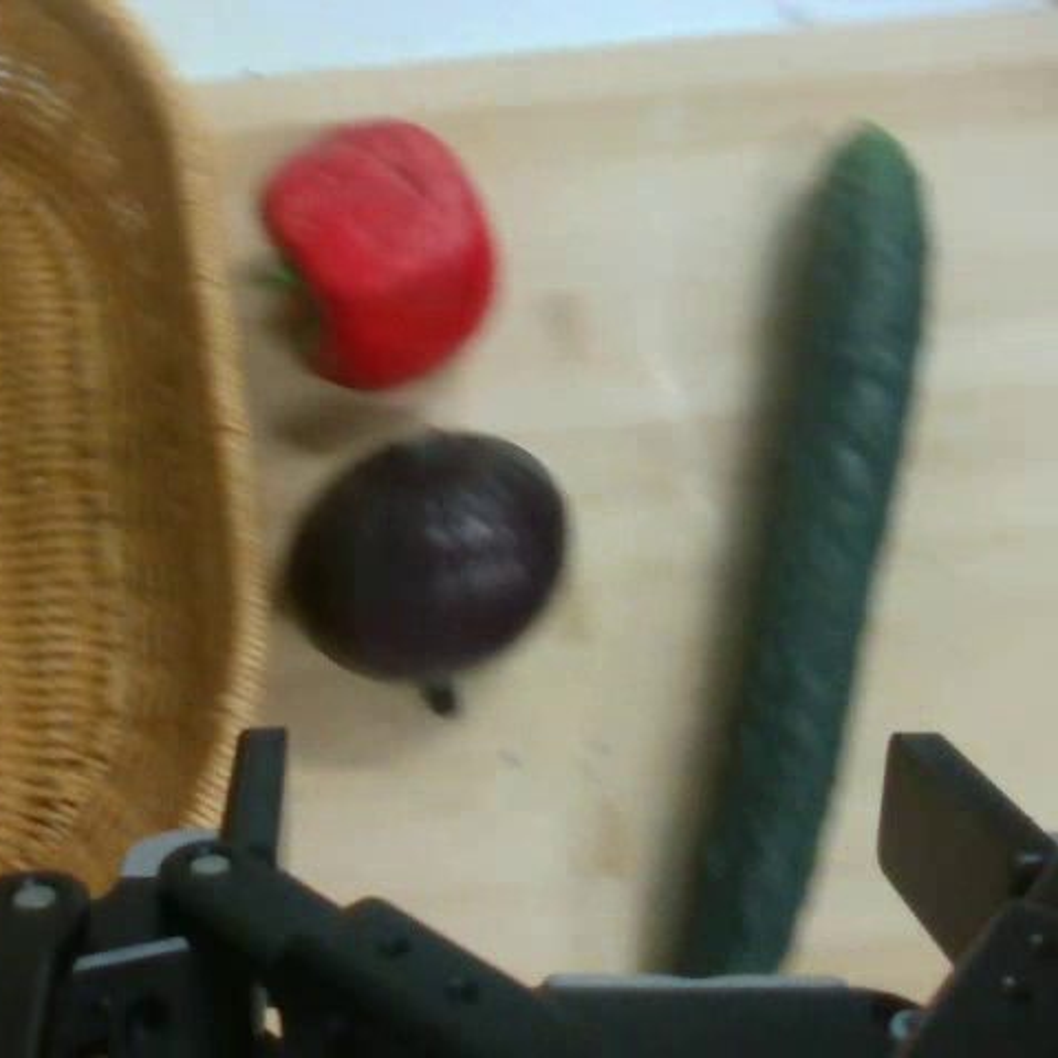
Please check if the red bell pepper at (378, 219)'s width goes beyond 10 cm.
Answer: no
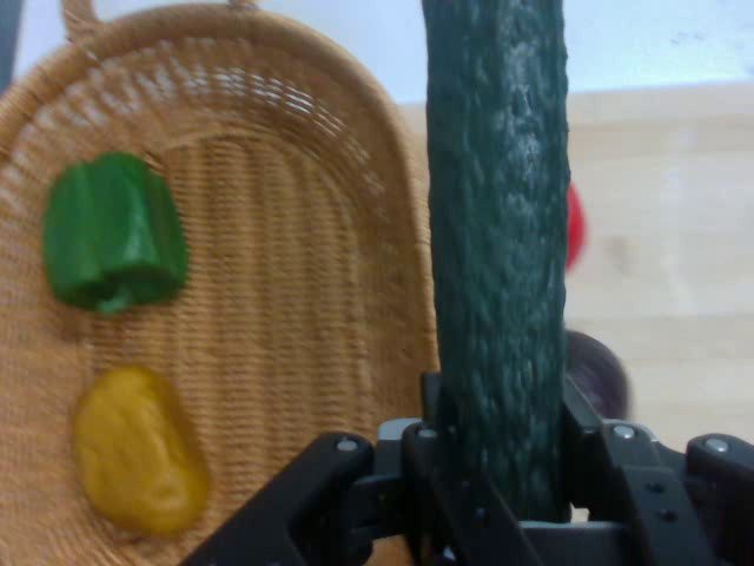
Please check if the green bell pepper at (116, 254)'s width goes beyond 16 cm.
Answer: no
